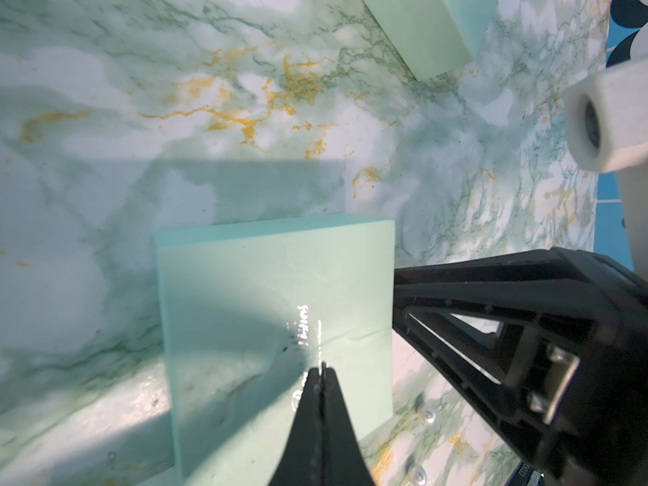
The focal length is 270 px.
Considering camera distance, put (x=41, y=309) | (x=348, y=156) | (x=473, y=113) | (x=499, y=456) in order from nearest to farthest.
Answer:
(x=41, y=309) → (x=348, y=156) → (x=473, y=113) → (x=499, y=456)

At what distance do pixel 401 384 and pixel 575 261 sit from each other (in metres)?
0.127

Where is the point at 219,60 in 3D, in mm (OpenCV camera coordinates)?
(-42, -68, 104)

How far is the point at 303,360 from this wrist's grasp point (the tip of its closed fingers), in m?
0.009

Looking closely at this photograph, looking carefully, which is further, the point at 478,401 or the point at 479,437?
the point at 479,437

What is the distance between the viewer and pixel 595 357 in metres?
0.090

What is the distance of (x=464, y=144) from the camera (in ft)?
0.695

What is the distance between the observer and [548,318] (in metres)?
0.100

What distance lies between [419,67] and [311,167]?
92 millimetres

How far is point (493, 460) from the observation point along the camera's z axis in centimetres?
31.2

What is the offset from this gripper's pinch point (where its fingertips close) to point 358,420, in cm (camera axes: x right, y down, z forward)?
(1.9, 2.7, 2.7)

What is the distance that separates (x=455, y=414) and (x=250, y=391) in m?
0.232

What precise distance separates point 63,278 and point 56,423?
46 mm

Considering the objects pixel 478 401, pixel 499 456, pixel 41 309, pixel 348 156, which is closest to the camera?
pixel 41 309

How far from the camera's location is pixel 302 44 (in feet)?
0.405

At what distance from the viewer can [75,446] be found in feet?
0.304

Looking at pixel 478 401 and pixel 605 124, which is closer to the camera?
pixel 605 124

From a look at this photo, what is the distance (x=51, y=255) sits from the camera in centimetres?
8.2

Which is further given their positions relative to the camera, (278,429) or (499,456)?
(499,456)

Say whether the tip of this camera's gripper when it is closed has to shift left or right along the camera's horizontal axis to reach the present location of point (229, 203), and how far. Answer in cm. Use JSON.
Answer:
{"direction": "left", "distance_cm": 3.6}

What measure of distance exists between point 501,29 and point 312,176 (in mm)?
222

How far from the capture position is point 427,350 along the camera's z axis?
13.1 cm

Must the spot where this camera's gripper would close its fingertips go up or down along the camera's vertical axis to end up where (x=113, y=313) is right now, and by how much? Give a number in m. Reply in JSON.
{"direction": "up", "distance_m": 0.024}

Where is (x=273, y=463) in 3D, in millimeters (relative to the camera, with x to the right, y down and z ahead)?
(-19, 76, 102)

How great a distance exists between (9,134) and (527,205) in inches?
14.85

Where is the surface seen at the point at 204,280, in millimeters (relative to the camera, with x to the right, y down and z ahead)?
(-36, 10, 80)

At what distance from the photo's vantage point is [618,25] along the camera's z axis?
0.419 m
